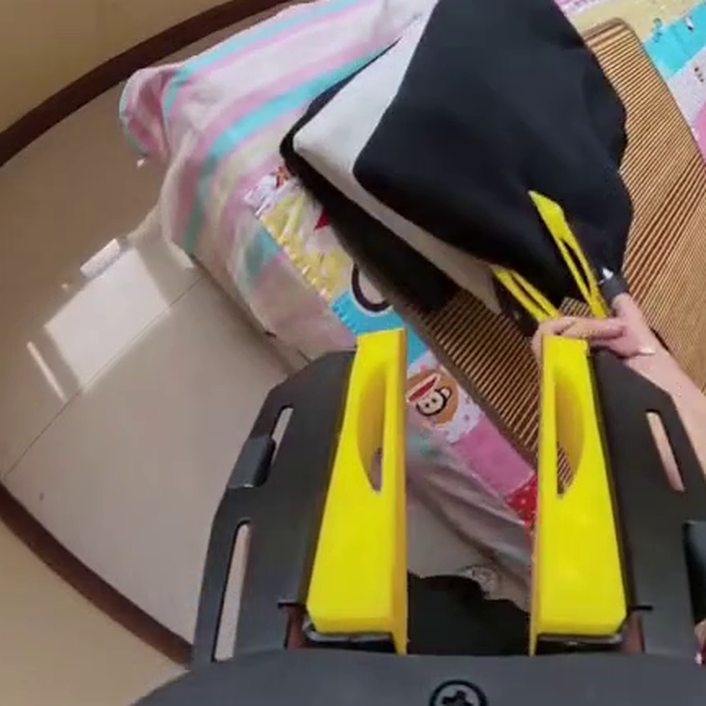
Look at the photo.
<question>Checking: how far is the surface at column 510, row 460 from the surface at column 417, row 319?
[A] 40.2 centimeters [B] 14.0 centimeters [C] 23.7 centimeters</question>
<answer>[C] 23.7 centimeters</answer>
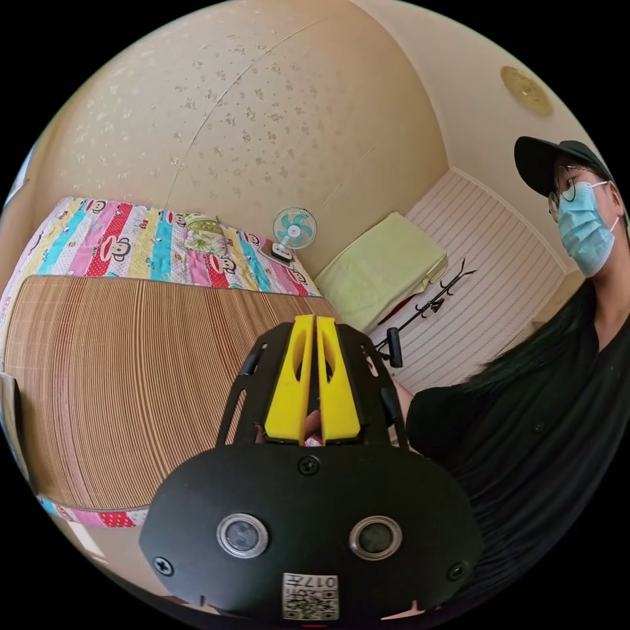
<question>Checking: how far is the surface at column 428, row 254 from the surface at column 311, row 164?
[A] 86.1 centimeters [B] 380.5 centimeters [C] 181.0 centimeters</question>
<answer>[C] 181.0 centimeters</answer>
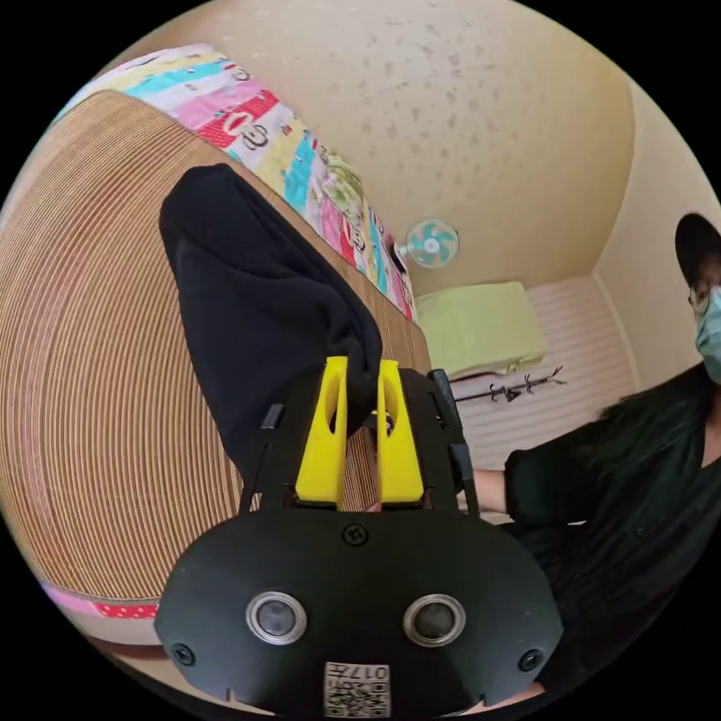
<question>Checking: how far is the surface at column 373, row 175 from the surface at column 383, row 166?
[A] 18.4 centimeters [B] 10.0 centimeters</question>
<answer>[B] 10.0 centimeters</answer>
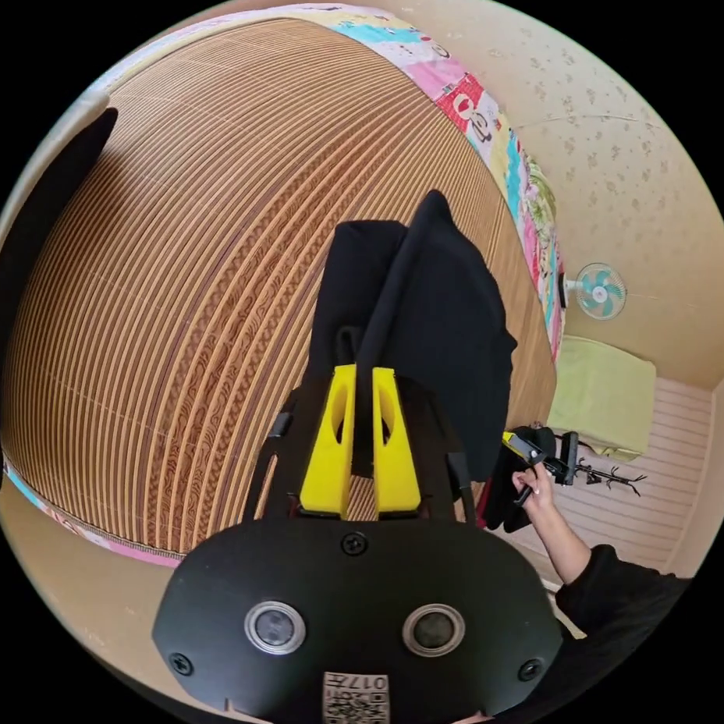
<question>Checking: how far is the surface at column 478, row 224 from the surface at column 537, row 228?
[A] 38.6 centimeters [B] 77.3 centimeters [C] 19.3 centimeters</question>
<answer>[B] 77.3 centimeters</answer>
